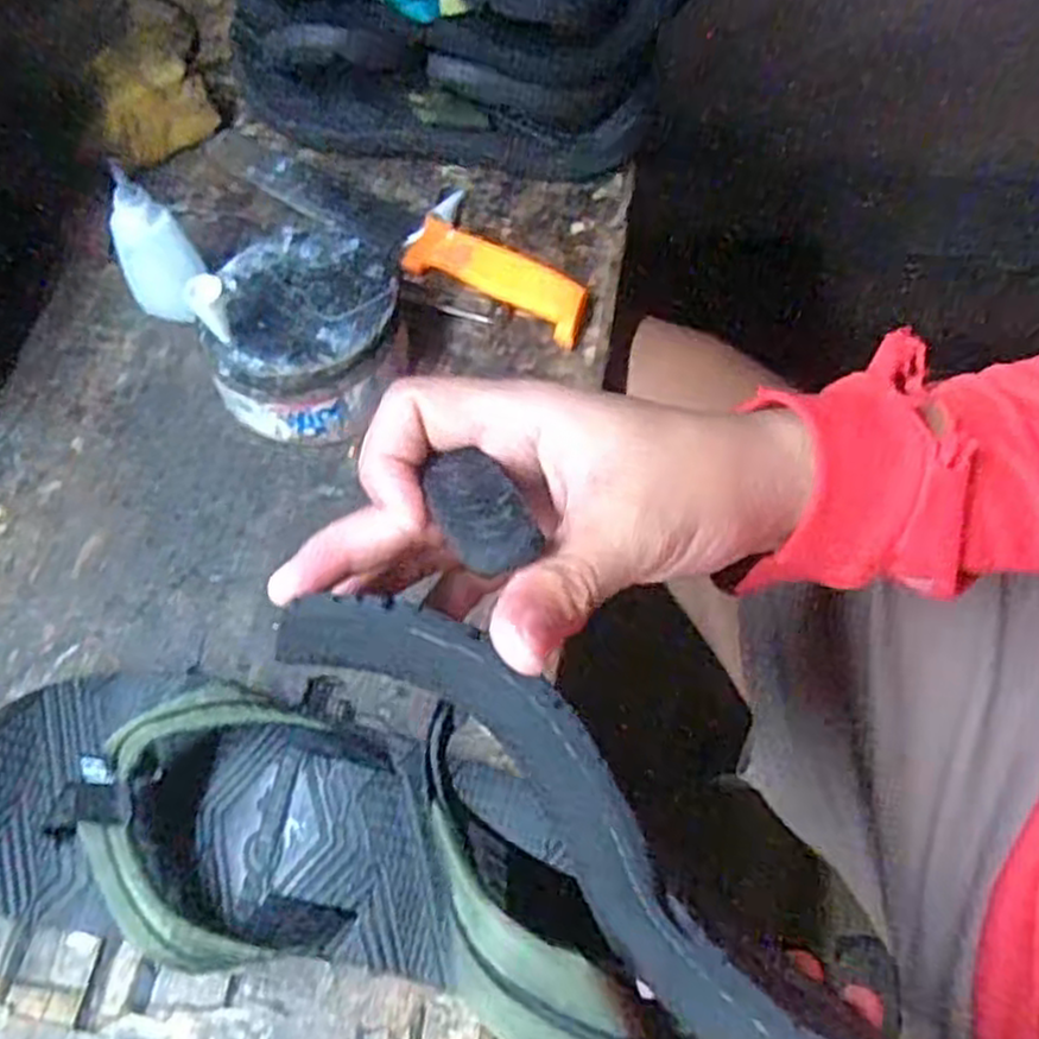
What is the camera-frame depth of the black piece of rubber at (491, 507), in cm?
24.9
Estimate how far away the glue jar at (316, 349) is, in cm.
47.1
